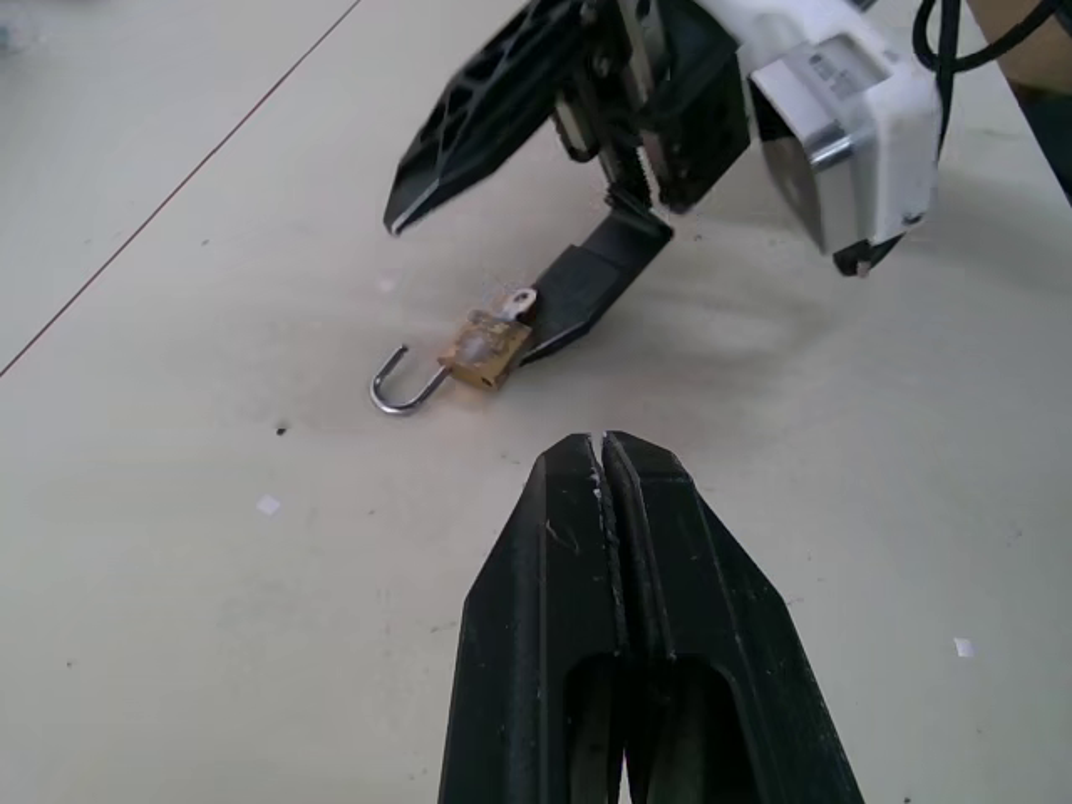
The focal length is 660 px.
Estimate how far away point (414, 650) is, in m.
0.162
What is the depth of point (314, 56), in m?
0.344
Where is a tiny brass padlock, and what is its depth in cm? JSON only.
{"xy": [489, 344], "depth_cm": 20.8}
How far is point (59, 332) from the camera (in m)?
0.217
